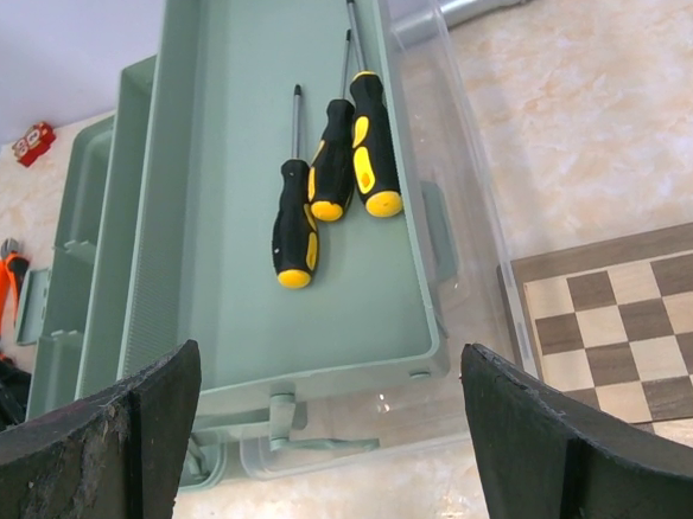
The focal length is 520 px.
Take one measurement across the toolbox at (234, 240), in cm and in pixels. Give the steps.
True size ~ 45.7 cm
Edge pixels: (55, 240), (498, 240)
Size in pixels = 498 - 55 = 443 px
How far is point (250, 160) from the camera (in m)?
0.349
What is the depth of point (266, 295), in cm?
30.1
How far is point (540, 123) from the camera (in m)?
0.503
